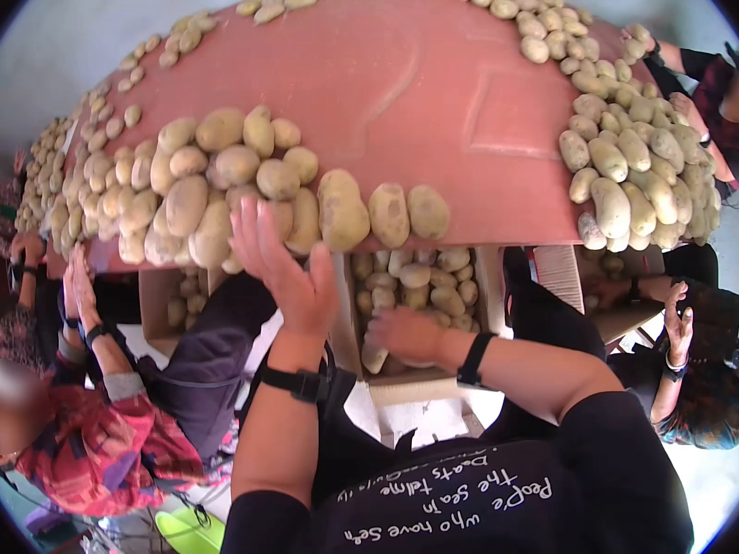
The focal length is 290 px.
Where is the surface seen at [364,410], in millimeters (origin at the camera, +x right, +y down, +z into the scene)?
(-15, 406, 794)

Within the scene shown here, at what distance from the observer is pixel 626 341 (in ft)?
2.340

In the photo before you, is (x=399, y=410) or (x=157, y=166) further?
(x=399, y=410)

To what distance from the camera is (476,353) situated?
1.129 ft

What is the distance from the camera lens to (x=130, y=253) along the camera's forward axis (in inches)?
14.59

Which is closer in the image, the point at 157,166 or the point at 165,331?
the point at 157,166

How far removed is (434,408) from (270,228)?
0.747 m

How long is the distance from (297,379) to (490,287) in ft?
1.396

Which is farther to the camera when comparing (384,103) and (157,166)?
(384,103)

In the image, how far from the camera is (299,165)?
0.361m

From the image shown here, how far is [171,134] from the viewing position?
0.874ft

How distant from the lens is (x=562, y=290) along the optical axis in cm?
55.9

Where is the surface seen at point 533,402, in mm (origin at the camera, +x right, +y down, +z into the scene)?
(204, 158, 287)

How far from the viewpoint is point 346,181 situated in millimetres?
360

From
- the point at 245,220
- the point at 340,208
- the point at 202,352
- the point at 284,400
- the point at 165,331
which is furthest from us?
the point at 165,331

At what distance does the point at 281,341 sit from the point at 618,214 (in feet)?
1.608

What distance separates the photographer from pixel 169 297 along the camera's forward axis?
697 mm

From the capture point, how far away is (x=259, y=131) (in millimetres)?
341

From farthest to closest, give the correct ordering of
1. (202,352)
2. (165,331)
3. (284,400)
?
(165,331)
(202,352)
(284,400)

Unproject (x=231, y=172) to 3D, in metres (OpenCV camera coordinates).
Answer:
(-0.171, -0.129, 0.306)

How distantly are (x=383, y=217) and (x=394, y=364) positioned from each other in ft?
1.035

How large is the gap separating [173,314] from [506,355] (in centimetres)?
83.9

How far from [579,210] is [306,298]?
438mm
